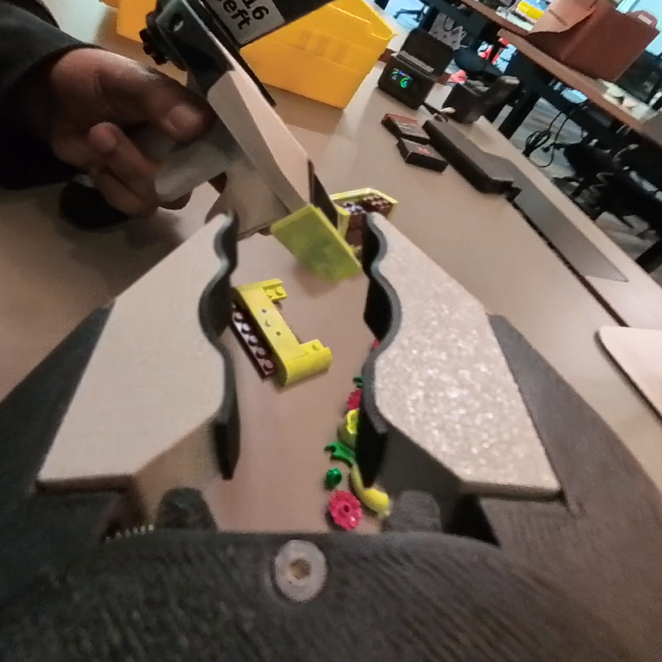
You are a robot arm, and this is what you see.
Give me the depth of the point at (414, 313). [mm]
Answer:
94 mm.
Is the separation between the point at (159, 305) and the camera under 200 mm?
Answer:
Yes.
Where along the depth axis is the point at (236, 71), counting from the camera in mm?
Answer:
153 mm.
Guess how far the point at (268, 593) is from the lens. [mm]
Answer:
53 mm.
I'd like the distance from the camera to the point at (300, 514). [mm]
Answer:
203 mm.
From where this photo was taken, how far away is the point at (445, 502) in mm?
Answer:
71 mm.
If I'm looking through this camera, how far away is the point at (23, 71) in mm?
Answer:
198 mm.
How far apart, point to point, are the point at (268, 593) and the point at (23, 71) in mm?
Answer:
258 mm.
